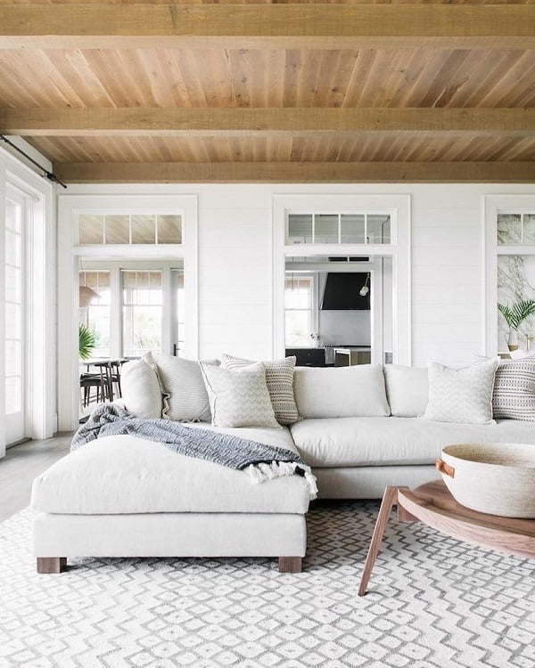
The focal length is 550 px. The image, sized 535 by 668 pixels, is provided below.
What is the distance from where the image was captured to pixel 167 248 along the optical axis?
6117 millimetres

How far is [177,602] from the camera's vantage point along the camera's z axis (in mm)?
2070

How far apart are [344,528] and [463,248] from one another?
4.23 m

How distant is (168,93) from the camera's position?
437cm

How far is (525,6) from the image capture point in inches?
122

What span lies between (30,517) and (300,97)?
358 centimetres

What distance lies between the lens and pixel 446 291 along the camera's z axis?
619 centimetres

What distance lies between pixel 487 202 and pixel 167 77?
3.83 m

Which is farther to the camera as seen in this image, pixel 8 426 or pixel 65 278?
pixel 65 278

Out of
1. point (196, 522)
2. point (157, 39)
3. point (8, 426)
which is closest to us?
point (196, 522)

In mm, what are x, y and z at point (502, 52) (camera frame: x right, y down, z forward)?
(1584, -1897, 3740)

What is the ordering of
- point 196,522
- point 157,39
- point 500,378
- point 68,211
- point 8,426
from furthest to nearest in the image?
point 68,211
point 8,426
point 500,378
point 157,39
point 196,522

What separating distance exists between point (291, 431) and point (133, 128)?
2842mm

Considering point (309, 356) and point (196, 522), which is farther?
point (309, 356)

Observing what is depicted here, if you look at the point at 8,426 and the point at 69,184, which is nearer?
the point at 8,426

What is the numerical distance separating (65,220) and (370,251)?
3.37 metres

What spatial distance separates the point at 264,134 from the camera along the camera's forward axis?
15.3 feet

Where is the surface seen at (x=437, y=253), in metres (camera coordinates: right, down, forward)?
(1.90, -0.90, 6.20)

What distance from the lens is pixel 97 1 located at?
3.14 metres

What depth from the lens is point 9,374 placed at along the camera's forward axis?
518 cm

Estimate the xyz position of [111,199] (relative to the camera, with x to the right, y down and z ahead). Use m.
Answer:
(-1.71, -1.49, 6.11)

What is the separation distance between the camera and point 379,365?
4.11 m

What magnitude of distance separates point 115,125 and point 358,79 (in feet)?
6.51
